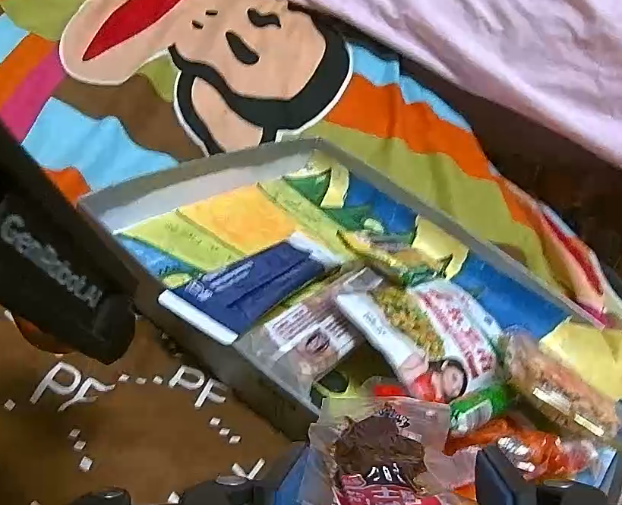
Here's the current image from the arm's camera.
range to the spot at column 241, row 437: 10.1 in.
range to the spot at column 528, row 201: 23.7 in.
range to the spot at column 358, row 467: 5.2 in.
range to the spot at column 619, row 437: 10.7 in.
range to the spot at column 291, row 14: 25.0 in.
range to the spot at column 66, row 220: 3.2 in.
